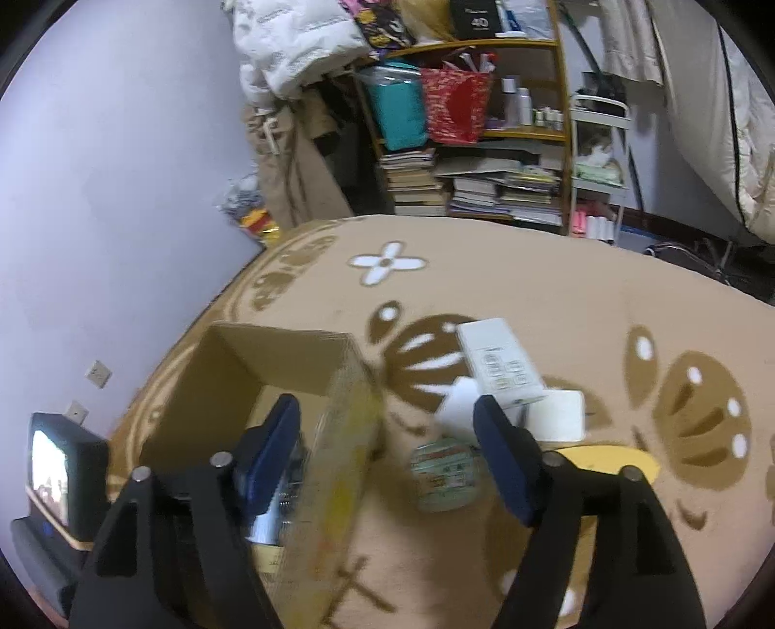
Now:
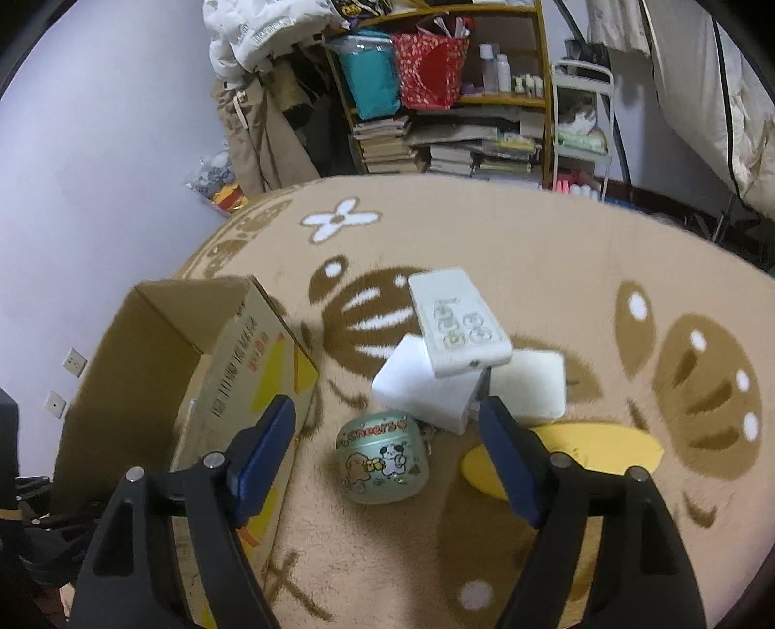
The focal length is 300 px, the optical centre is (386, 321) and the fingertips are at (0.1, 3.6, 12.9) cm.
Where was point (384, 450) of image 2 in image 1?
[447, 469]
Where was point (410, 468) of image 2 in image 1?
[468, 483]
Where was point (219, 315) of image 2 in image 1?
[307, 360]
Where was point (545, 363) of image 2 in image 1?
[569, 399]
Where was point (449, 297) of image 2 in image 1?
[494, 346]
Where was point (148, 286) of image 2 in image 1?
[224, 329]
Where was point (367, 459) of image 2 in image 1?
[432, 477]
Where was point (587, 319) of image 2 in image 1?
[602, 360]
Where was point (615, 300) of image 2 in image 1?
[625, 343]
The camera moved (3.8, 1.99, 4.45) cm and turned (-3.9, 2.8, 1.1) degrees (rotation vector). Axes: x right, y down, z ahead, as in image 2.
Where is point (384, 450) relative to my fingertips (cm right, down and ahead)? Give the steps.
In image 1: (447, 469)
Lens distortion: too large to triangulate
Depth by eye ≈ 16.1 cm
Right of the camera ≈ -0.1 cm
Down from the camera ≈ 7.4 cm
Offset = (right, down, depth) − fingertips = (-0.1, 7.4, 16.1) − (0.1, 3.6, 12.9) = (-0.2, 3.8, 3.2) cm
Between the fingers? no
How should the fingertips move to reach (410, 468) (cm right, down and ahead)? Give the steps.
In image 1: (468, 483)
Lens distortion: too large to triangulate
Depth by eye ≈ 15.2 cm
Right of the camera ≈ 1.4 cm
Down from the camera ≈ 8.2 cm
Offset = (right, down, depth) − fingertips = (1.4, 8.2, 15.2) − (0.1, 3.6, 12.9) = (1.3, 4.6, 2.3) cm
Between the fingers? no
